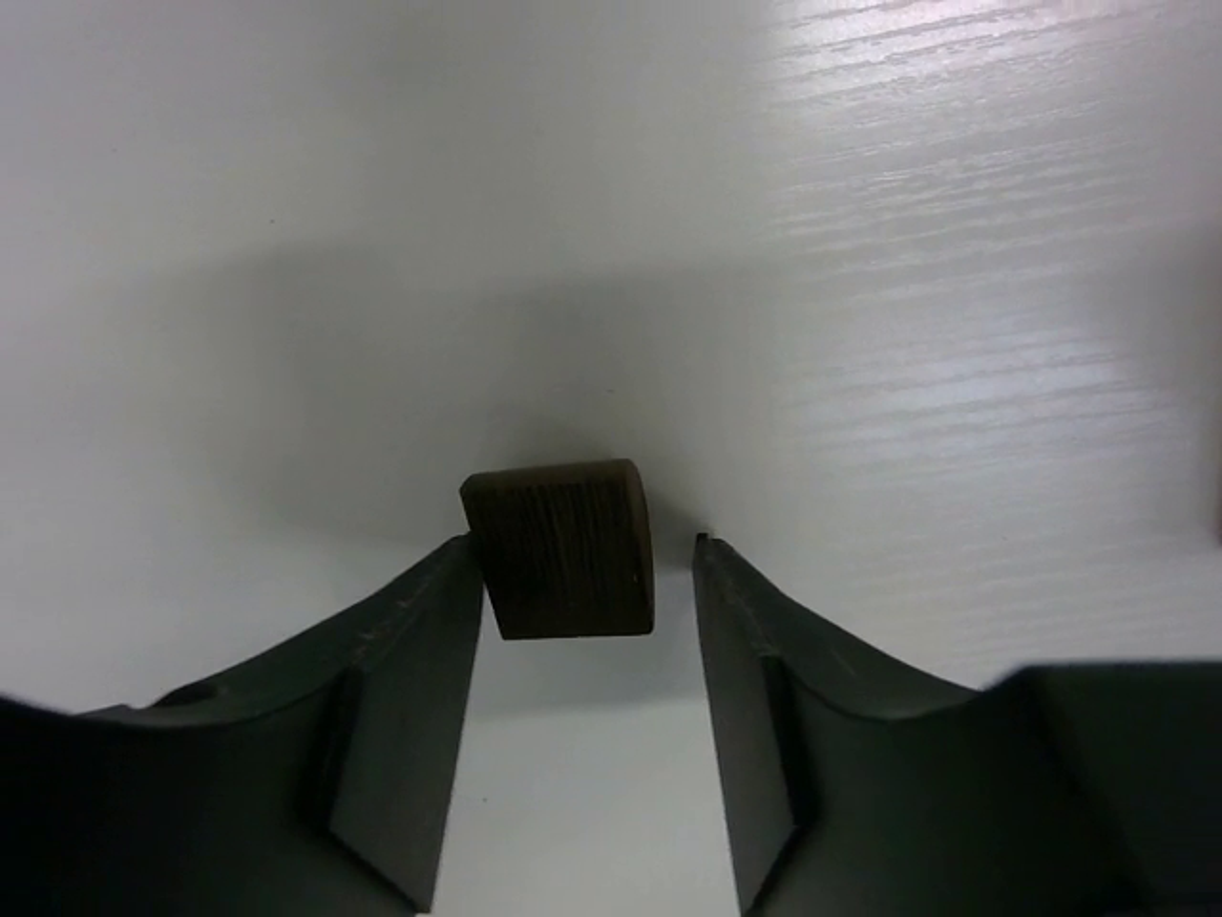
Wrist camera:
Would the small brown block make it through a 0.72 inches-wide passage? No.
